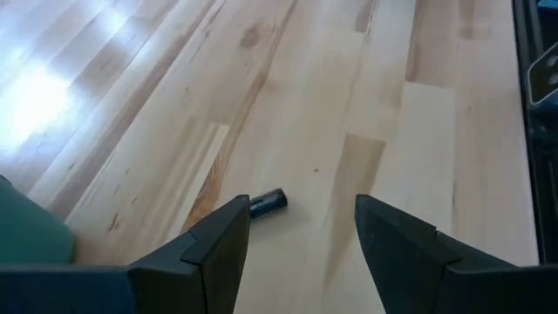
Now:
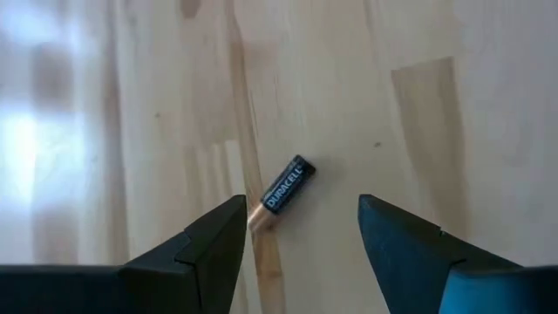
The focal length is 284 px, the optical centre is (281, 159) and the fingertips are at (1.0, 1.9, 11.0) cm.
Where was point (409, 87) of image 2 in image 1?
[352, 149]
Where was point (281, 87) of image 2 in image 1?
[275, 112]
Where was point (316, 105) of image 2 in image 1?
[290, 132]
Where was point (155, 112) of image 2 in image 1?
[186, 86]
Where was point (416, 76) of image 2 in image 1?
[359, 143]
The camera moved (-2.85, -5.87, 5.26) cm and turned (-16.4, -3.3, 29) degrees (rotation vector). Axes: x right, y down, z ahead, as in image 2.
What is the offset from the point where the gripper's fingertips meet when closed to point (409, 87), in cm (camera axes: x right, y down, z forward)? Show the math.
Same point in image 1: (352, 149)
Lens distortion: small
With the camera's turn undone = (352, 149) rotated by (16.4, 3.3, -29) degrees = (338, 26)
Parallax in x = 338 − 409 = -71 px
Pixels from centre = 338 − 281 = 57 px
Depth = (focal length × move right − pixels from centre × move ahead) / parallax = (284 × (-2.85) − 57 × 5.26) / (-71) = (-809.4 − 299.82) / (-71) = -1109.22 / (-71) = 15.6 cm
Right of the camera = (x − centre x) × depth / focal length = (409 − 281) × 15.6 / 284 = 7.0 cm
Down from the camera = (y − centre y) × depth / focal length = (87 − 159) × 15.6 / 284 = -4.0 cm
From the fingertips = (right, down, depth) − fingertips = (7.0, -4.0, 15.6) − (1.0, 1.9, 11.0) = (6.0, -5.9, 4.6) cm
Would the fingertips close on that exact spot? no
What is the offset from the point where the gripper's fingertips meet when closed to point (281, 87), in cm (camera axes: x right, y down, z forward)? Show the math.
Same point in image 1: (275, 112)
Lens distortion: small
With the camera's turn undone = (275, 112) rotated by (16.4, 3.3, -29) degrees = (245, 31)
Parallax in y = 31 − 87 = -56 px
Pixels from centre = 31 − 159 = -128 px
Depth = (focal length × move down − pixels from centre × move ahead) / parallax = (284 × (-5.87) − (-128) × 5.26) / (-56) = (-1667.08 − (-673.28)) / (-56) = -993.8 / (-56) = 17.7 cm
Right of the camera = (x − centre x) × depth / focal length = (281 − 281) × 17.7 / 284 = 0.0 cm
Down from the camera = (y − centre y) × depth / focal length = (87 − 159) × 17.7 / 284 = -4.5 cm
From the fingertips = (right, down, depth) − fingertips = (0.0, -4.5, 17.7) − (1.0, 1.9, 11.0) = (-1.0, -6.4, 6.7) cm
Would the fingertips close on that exact spot? no
